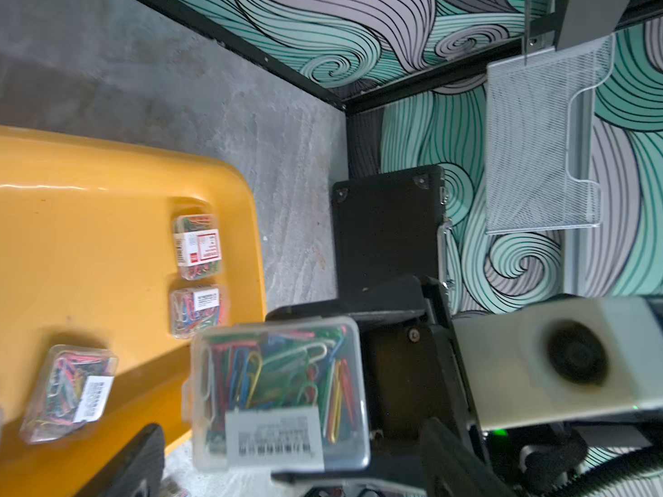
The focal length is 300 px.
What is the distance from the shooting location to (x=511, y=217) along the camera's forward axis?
0.62 metres

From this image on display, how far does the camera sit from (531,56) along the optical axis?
0.57 m

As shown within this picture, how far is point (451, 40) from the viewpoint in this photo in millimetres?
596

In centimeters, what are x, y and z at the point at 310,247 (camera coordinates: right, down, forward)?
(-4.3, 0.0, 57.5)

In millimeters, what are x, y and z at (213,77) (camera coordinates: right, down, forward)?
(-157, -211, 390)

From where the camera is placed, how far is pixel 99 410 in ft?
0.77

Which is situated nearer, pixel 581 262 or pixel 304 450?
pixel 304 450

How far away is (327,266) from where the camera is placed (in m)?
0.63

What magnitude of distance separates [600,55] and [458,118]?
0.681ft

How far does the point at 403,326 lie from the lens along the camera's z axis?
0.567ft

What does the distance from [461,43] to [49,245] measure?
70.1 centimetres

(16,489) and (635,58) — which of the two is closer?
(16,489)

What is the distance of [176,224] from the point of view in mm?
325

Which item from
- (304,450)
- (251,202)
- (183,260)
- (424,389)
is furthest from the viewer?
(251,202)

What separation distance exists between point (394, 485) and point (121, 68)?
15.38 inches

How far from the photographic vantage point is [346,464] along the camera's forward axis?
0.11m

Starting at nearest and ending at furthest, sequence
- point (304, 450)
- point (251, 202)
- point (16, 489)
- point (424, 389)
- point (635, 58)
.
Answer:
point (304, 450) → point (424, 389) → point (16, 489) → point (251, 202) → point (635, 58)

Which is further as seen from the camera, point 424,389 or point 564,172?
point 564,172

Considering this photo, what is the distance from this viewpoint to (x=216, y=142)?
391mm

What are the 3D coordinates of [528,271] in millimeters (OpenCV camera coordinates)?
(384, 45, 660)

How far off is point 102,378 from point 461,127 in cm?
72.0

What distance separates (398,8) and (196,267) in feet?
1.53

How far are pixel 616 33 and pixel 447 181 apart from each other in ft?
1.03
